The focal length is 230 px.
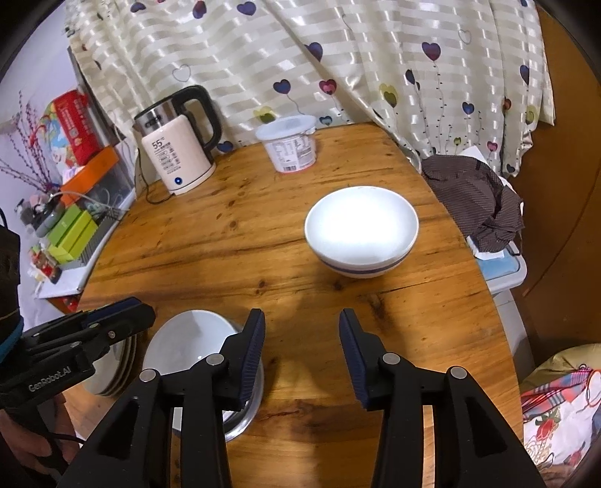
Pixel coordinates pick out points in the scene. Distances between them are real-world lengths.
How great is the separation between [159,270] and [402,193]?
41.2cm

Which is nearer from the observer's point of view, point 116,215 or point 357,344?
point 357,344

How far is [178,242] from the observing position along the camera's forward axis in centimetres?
37.5

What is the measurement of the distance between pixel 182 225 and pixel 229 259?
0.569ft

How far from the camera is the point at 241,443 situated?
0.513 feet

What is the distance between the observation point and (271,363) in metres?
0.21

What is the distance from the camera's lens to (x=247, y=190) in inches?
16.74

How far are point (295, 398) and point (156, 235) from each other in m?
0.41

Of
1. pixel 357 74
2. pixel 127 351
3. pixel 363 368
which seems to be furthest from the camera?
pixel 357 74

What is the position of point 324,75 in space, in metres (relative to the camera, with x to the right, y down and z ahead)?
(0.066, -0.486, 0.483)

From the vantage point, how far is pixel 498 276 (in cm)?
48.9

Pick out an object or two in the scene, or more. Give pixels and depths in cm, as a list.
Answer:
- dark cloth (477, 203): 47.0 cm
- round wooden table (210, 244): 34.5 cm
- heart-print curtain (338, 68): 39.7 cm
- nested white bowl (188, 338): 18.7 cm

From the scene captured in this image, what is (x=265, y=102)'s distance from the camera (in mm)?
541

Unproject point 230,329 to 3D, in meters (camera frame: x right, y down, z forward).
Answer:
(-0.057, 0.061, 0.175)

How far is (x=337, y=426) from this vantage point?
0.507 feet

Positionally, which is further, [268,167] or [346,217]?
[268,167]

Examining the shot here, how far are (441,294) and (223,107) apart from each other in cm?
61.9

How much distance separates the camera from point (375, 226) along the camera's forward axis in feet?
0.81
